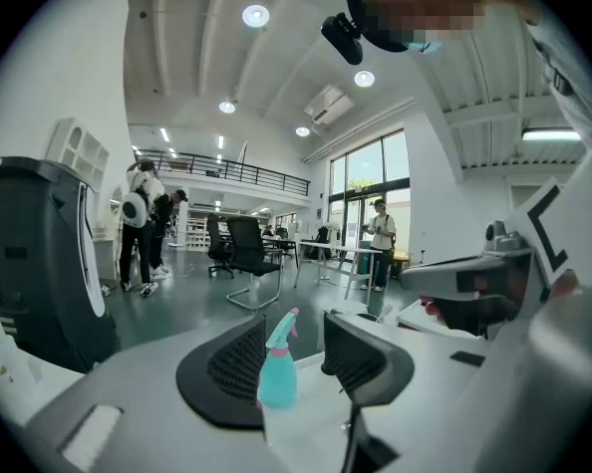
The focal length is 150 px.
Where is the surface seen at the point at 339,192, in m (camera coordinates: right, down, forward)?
(1.689, -1.722, 5.646)

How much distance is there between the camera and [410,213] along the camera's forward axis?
11.408 ft

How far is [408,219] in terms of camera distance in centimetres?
351.3

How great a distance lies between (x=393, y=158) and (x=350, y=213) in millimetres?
2281

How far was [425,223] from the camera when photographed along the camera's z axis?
9.402 ft

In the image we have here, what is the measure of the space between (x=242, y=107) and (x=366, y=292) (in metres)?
7.45

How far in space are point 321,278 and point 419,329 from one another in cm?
236.6

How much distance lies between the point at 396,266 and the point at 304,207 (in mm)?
4755

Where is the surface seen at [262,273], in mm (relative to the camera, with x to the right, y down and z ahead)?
(-341, 377, 1484)

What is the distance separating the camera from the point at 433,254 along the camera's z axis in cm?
266.6

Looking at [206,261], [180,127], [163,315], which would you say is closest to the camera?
[163,315]

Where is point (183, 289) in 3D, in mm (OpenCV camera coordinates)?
(-1466, 681, 1623)

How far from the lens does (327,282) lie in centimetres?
267.0

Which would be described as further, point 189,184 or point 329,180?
point 329,180

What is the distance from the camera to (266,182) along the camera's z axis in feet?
19.42

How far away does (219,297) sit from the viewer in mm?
1598

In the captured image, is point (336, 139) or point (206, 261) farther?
point (336, 139)

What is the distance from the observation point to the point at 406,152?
344.6cm

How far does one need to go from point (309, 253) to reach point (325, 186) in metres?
2.81

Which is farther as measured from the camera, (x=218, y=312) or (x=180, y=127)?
(x=180, y=127)

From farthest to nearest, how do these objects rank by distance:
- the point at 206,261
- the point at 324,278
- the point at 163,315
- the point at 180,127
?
the point at 180,127, the point at 206,261, the point at 324,278, the point at 163,315

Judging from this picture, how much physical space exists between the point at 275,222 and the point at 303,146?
4.03 m

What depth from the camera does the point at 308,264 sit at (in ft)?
14.18
